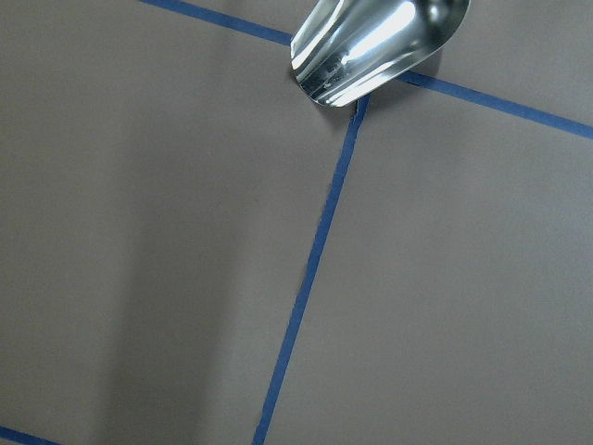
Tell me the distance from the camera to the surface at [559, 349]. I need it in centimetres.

37.9 cm.

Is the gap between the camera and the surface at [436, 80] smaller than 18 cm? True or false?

False.

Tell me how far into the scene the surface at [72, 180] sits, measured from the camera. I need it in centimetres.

37.0 cm.

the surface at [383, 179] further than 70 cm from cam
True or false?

False.

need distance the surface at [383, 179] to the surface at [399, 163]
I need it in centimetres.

2.0 cm.

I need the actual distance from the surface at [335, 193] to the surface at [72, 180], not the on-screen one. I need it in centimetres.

22.8 cm.

